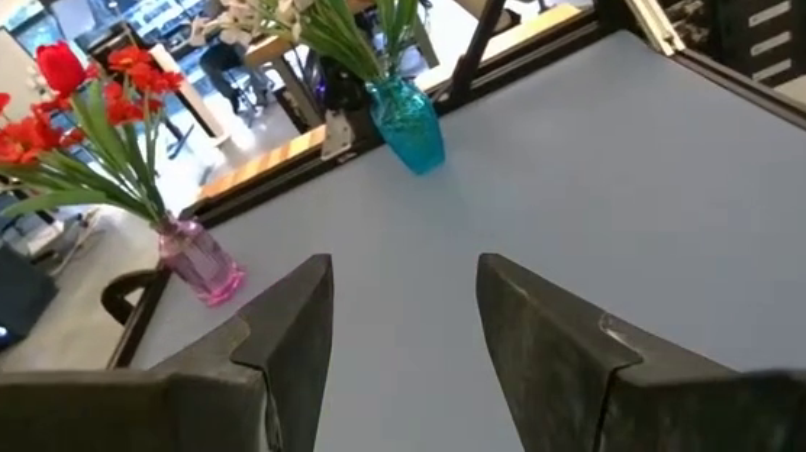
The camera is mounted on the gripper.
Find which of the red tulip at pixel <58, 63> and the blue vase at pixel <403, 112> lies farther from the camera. the blue vase
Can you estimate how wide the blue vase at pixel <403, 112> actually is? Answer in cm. 6.4 centimetres
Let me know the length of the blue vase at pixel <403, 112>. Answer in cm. 11.9 centimetres
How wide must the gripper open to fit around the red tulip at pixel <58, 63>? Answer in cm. 3.4 centimetres
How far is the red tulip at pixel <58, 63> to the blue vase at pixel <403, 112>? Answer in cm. 34.9 centimetres
